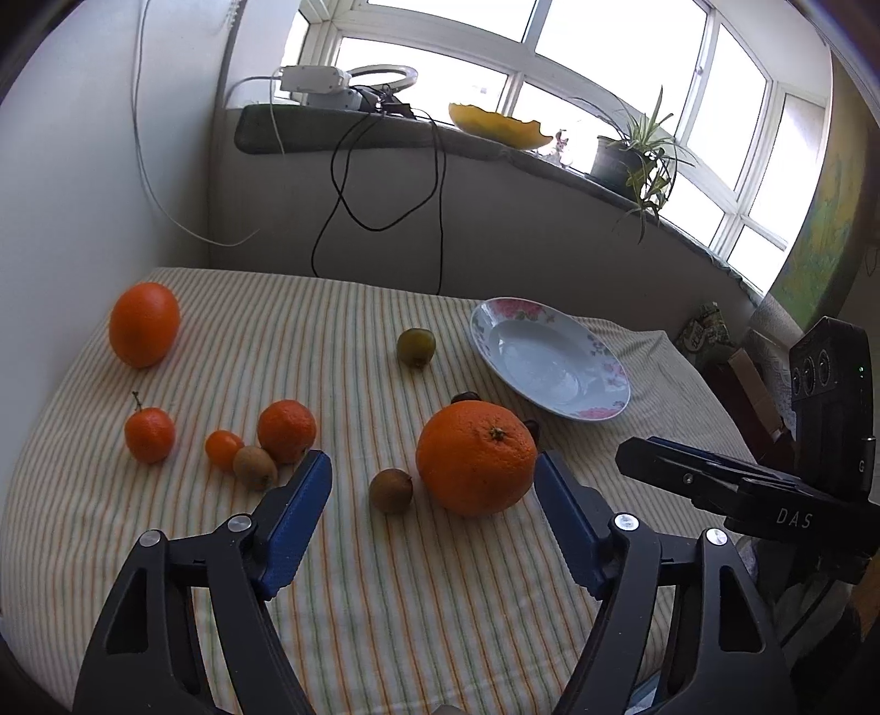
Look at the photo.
(1) Slicing the image top to bottom at a point between the potted plant and the big orange at column 476, row 455, would the big orange at column 476, row 455 be in the right or left half? Answer in JSON.
Solution: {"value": "left"}
(2) In the horizontal range covered by the big orange at column 476, row 455 and the potted plant, is the big orange at column 476, row 455 at the left or right end? Answer in JSON.
Solution: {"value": "left"}
